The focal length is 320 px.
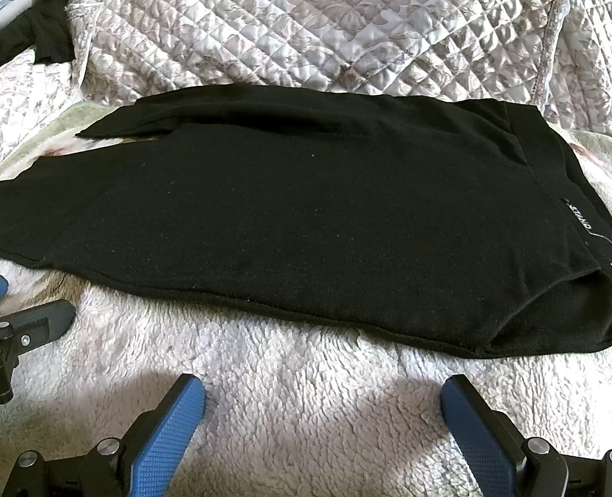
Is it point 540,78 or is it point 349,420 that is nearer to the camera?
point 349,420

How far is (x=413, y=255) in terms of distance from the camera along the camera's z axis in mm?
143

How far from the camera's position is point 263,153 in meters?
0.23

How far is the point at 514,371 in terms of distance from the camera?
100mm

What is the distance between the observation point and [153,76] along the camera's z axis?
1.416 ft

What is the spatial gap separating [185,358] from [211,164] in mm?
154

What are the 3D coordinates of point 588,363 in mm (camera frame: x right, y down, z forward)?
(129, 47, 97)

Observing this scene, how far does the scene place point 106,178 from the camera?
22.8 centimetres

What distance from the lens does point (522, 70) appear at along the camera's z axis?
1.141 ft

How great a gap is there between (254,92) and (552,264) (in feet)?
1.12

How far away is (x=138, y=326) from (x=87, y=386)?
3.6 cm

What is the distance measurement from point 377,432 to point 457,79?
1.567ft

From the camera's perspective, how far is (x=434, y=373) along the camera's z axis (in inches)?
4.12

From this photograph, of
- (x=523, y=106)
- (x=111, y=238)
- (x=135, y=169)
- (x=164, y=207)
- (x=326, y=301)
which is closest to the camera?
(x=326, y=301)

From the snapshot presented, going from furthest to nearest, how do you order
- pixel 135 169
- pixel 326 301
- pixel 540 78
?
pixel 540 78 → pixel 135 169 → pixel 326 301

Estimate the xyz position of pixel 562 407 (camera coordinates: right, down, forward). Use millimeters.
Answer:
(101, 59, 85)

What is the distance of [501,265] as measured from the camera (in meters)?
0.13

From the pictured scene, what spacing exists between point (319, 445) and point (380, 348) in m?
0.04

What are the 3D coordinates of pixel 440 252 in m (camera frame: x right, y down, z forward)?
(0.063, 0.001, 0.144)

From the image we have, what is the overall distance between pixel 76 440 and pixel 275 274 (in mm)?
110

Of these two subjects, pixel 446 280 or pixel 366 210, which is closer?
pixel 446 280

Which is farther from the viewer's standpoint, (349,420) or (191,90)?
(191,90)

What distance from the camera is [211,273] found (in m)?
0.14
